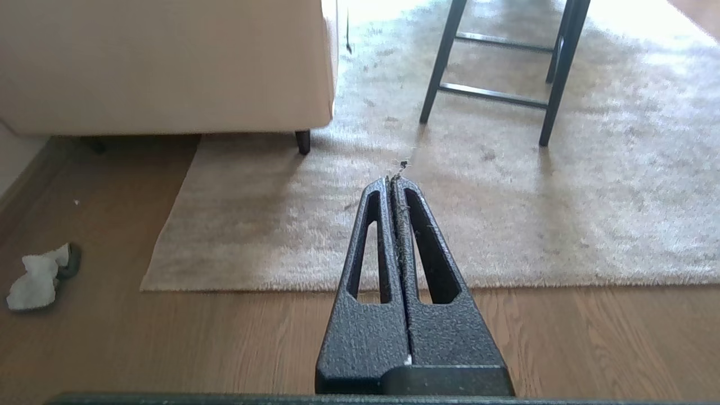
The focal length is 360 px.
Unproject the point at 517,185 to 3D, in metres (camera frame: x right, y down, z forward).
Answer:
(0.436, -0.058, 1.002)

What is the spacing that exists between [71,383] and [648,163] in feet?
4.975

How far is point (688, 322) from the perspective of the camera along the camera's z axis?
2.520 feet

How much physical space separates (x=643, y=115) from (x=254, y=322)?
1351 millimetres

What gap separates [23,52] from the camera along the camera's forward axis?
2.572ft

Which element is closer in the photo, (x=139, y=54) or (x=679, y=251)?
(x=139, y=54)

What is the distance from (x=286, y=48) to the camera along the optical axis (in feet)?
2.562

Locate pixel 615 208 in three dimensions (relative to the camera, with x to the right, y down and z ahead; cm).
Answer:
(67.2, 0.4, 94.6)

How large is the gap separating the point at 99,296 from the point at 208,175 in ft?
1.321

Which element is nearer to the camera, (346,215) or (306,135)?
(346,215)

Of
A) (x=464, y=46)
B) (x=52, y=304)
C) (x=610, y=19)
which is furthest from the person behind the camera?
(x=610, y=19)

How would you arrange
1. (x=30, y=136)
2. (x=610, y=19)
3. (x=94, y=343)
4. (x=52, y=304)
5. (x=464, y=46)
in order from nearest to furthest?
(x=94, y=343) < (x=52, y=304) < (x=30, y=136) < (x=464, y=46) < (x=610, y=19)

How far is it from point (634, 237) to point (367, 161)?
2.343 feet

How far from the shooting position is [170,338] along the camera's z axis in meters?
0.767

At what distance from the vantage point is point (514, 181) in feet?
3.317

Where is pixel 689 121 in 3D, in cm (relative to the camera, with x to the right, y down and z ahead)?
(106.5, -27.6, 116.0)

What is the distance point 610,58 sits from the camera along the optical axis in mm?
1400

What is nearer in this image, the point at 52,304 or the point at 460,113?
the point at 52,304

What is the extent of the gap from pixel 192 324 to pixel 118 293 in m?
0.206

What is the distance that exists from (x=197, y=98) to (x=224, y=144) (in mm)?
266

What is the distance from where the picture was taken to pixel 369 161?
1072 millimetres

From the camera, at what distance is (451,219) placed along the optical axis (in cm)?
93.4

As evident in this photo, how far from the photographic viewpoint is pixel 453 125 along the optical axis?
1169mm
